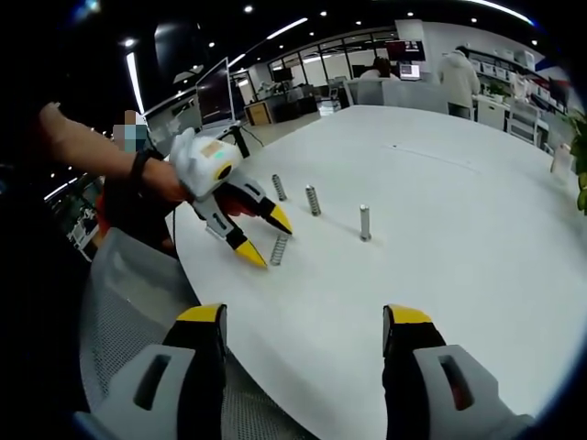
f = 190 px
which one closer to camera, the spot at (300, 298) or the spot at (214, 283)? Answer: The spot at (300, 298).
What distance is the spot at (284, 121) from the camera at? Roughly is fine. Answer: 180 inches.
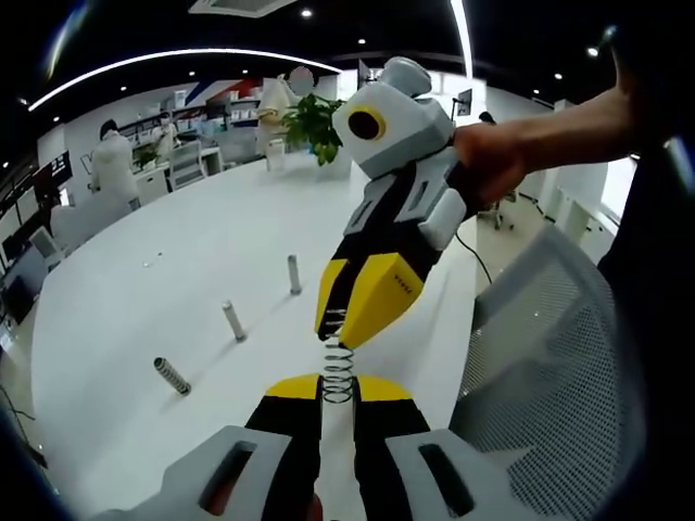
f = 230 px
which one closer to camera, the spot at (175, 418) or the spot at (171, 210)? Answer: The spot at (175, 418).
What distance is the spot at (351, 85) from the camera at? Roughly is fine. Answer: 175 inches.
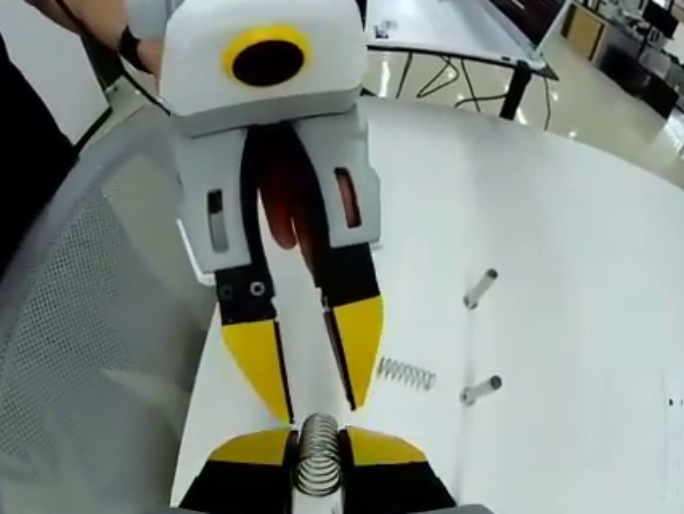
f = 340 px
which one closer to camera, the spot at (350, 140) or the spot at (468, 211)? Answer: The spot at (350, 140).
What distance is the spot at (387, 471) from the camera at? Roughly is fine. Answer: 3 inches.
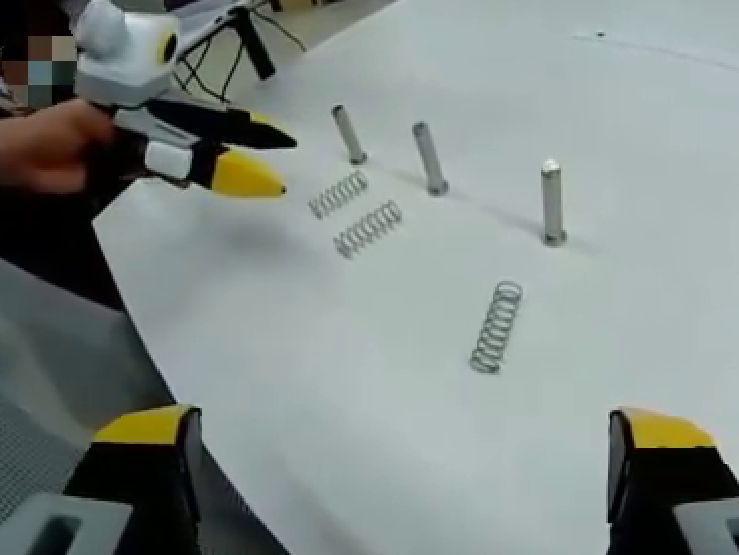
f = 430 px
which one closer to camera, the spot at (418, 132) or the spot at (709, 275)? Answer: The spot at (709, 275).
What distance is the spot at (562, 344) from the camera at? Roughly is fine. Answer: 8 inches.
